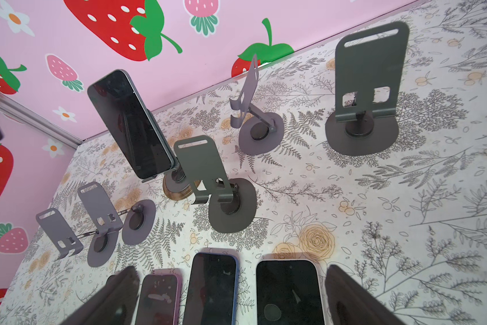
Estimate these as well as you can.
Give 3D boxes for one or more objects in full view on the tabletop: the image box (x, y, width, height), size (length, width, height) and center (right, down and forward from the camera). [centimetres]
- green phone stand: [325, 21, 84, 135], [8.0, 5.9, 11.8], [13.6, -6.5, 22.8] cm
- green phone stand: [174, 135, 83, 98], [8.4, 7.8, 11.6], [-4.2, 3.4, 25.5] cm

